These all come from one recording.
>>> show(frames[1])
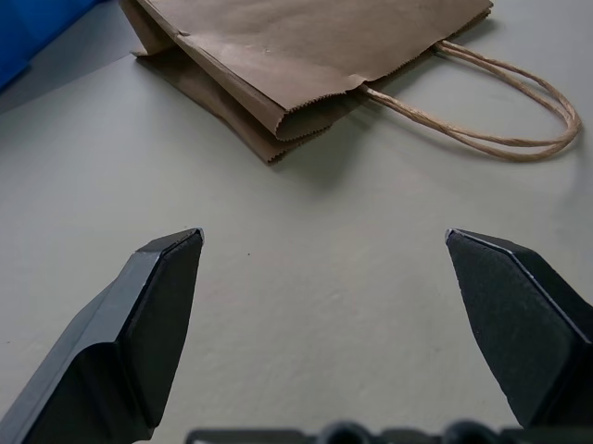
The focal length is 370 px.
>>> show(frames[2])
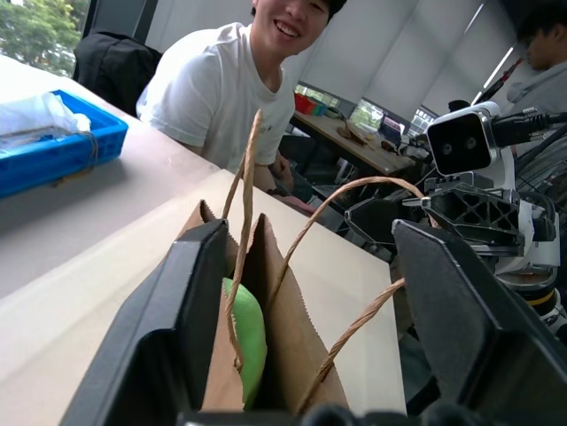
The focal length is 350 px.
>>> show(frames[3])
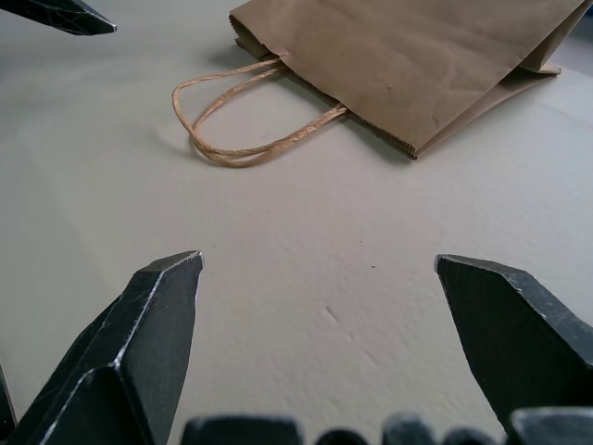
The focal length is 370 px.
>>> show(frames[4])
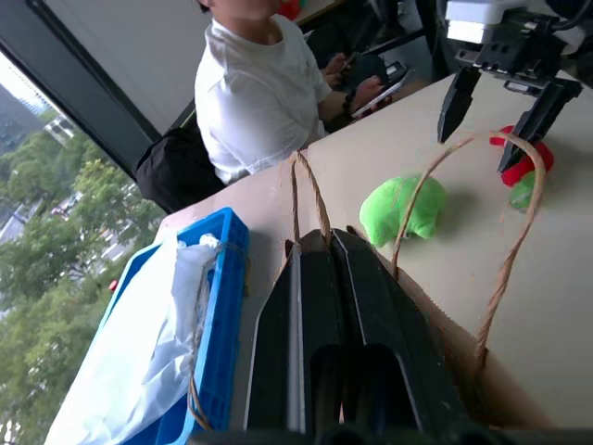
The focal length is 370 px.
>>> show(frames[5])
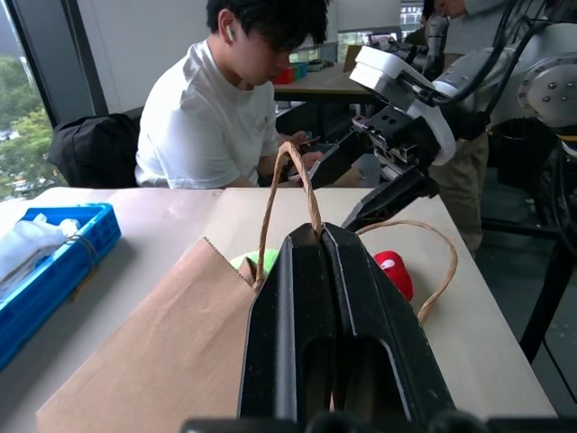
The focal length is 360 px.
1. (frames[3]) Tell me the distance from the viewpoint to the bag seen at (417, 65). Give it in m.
0.243
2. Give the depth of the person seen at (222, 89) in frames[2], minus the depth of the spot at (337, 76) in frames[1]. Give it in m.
0.598
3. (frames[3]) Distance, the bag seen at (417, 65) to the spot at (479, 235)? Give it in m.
0.129
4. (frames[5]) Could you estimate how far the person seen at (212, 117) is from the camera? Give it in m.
0.765
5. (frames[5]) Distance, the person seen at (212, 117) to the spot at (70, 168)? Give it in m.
0.430
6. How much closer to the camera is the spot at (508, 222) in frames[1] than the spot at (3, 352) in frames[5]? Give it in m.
0.196
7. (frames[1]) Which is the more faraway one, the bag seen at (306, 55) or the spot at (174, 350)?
bag seen at (306, 55)
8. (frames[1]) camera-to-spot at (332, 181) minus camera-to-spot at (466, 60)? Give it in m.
-0.051
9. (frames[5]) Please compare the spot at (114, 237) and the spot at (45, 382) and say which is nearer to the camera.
spot at (45, 382)
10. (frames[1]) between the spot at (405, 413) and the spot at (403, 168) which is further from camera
spot at (403, 168)
